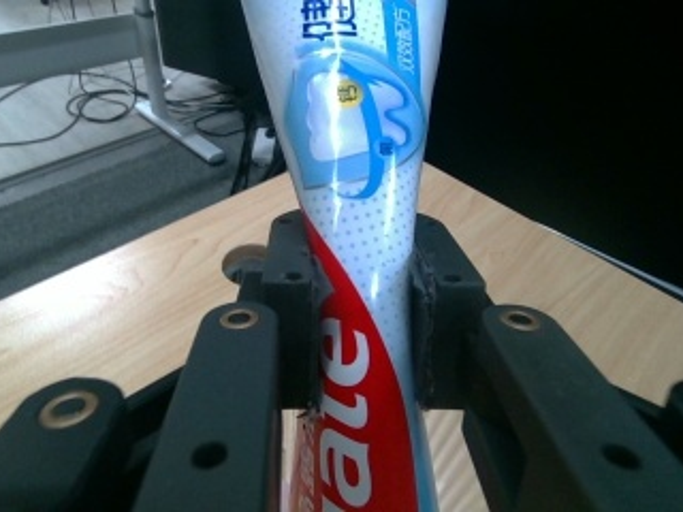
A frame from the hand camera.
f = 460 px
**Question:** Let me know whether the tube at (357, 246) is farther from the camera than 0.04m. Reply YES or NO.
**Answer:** YES

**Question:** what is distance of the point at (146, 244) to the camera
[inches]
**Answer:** 14.8in

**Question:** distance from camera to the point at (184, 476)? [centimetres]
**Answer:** 4.8cm

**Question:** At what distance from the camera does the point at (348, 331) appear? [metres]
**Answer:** 0.087m

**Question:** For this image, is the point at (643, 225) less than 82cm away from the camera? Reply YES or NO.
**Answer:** YES

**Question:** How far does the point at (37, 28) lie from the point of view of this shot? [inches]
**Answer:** 48.5in

